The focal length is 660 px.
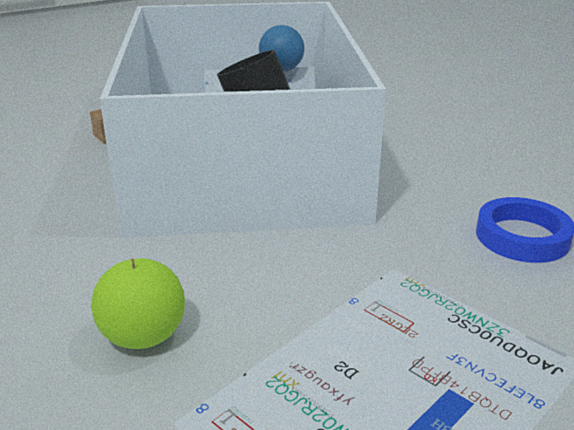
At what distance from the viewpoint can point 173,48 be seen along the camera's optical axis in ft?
3.467

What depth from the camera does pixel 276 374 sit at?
0.580 meters

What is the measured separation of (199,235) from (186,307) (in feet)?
0.440

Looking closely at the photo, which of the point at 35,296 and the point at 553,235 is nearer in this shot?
the point at 35,296

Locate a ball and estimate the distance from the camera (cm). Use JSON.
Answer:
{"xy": [283, 45], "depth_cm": 93.2}

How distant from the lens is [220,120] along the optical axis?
0.708 meters

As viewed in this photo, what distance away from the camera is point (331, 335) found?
0.624 metres

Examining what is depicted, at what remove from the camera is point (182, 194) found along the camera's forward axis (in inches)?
29.47

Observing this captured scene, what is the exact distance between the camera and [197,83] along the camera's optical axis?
1.090m

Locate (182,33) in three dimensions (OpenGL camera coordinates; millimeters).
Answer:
(-165, 286, -1046)

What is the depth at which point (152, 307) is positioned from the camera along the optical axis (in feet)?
1.863

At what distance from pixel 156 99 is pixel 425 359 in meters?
0.372

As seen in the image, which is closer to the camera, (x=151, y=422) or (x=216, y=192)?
(x=151, y=422)

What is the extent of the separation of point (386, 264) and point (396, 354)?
14.2cm

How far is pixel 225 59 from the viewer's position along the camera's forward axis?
1074mm

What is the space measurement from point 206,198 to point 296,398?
281 mm

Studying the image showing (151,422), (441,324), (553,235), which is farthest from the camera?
(553,235)

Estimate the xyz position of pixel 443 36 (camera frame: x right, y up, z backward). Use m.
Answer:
(0.351, 0.401, -1.489)
